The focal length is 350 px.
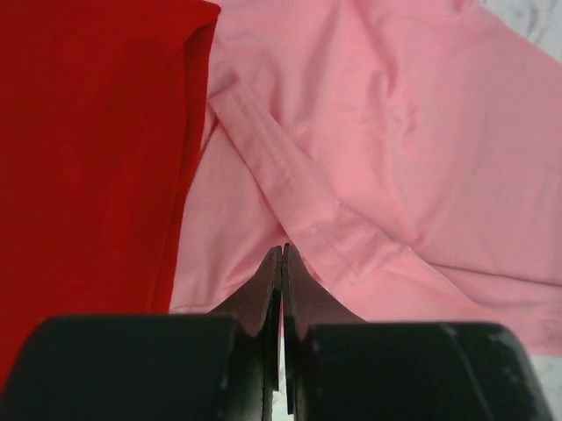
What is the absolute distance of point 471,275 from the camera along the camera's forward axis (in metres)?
0.345

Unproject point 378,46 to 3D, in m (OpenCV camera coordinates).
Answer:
(0.076, -0.135, 0.280)

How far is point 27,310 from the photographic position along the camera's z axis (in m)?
0.138

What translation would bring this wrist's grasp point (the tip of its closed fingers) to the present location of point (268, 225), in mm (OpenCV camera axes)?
(-11, -8, 108)

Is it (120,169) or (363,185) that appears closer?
(120,169)

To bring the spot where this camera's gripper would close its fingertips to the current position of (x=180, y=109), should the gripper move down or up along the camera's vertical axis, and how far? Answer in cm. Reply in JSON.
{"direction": "up", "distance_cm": 6.6}

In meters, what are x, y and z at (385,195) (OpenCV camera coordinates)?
(0.085, -0.014, 0.295)

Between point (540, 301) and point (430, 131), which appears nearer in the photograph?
point (430, 131)

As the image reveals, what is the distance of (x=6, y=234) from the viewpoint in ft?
0.441

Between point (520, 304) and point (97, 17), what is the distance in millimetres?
454

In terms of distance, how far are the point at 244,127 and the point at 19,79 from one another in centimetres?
13.3

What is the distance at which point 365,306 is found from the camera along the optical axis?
299 mm

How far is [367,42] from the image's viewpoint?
0.276 meters

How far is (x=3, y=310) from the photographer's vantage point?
13.6 cm

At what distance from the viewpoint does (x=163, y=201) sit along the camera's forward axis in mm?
155

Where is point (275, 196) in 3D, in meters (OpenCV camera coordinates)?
(-0.008, -0.011, 0.255)

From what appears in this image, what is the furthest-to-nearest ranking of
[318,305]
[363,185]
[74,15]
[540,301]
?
[540,301] → [363,185] → [74,15] → [318,305]

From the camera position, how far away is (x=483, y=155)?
0.336 meters

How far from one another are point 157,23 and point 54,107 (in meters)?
0.055

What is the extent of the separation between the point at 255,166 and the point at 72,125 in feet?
0.422

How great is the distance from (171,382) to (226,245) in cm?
22.0

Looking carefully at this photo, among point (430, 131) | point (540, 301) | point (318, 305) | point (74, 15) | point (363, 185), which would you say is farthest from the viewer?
point (540, 301)

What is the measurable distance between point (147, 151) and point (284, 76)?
5.47 inches

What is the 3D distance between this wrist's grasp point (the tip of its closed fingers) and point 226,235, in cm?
10.6

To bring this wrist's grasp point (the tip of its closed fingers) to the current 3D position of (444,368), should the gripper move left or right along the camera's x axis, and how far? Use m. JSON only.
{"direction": "right", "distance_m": 0.016}

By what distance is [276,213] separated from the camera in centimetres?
25.3

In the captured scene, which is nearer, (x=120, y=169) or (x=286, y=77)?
(x=120, y=169)
